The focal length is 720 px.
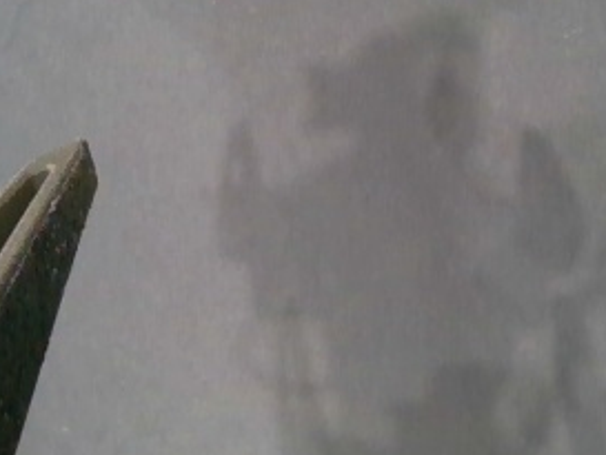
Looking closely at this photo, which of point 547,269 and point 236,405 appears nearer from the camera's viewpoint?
point 547,269

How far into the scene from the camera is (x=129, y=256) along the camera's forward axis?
28.7cm

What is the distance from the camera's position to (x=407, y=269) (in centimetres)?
27.6

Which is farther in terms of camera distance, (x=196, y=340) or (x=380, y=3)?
(x=196, y=340)

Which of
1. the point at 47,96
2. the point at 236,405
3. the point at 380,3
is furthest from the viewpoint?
the point at 236,405

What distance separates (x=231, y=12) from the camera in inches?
10.17

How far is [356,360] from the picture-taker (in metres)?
0.288

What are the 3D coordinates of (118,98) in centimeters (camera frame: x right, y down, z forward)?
(-7.0, -4.9, 27.1)

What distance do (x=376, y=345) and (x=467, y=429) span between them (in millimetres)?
50

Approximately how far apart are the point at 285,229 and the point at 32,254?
183 millimetres

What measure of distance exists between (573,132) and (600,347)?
0.275 feet

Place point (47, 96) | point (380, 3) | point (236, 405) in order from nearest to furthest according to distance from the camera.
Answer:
point (380, 3) → point (47, 96) → point (236, 405)

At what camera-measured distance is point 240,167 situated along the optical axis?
10.76 inches

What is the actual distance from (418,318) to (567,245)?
0.204ft

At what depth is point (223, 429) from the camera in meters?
0.303

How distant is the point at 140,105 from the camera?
271mm

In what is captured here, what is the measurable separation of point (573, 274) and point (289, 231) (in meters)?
0.108

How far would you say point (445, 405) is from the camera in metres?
0.289

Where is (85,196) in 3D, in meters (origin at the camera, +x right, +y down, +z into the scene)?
(-0.036, -0.005, 0.121)

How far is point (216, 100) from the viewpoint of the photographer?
26.7 centimetres

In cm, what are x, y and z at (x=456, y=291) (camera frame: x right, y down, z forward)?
(5.9, 2.4, 27.6)

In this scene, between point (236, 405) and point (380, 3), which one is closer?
point (380, 3)

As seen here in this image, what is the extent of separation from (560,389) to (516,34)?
0.137m
